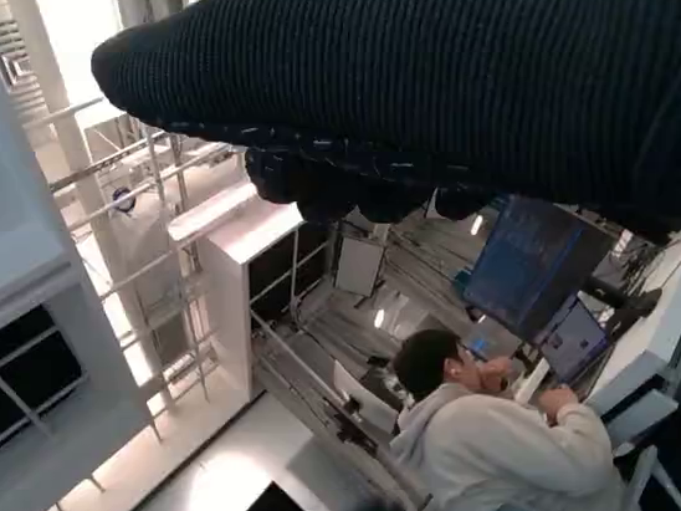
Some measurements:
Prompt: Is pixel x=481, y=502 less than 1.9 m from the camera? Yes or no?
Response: Yes.

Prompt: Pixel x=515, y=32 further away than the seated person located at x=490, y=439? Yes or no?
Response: No.

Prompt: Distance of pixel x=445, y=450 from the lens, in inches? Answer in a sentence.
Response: Relative to the camera, pixel x=445, y=450 sits at a depth of 42.4 in.

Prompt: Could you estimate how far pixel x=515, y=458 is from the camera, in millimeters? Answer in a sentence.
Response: In camera coordinates, pixel x=515, y=458 has a depth of 996 mm.

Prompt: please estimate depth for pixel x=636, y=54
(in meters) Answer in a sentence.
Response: The depth of pixel x=636, y=54 is 0.053 m.

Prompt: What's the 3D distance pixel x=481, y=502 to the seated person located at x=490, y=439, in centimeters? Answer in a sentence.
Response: Pixel x=481, y=502 and the seated person located at x=490, y=439 are 15.9 cm apart.

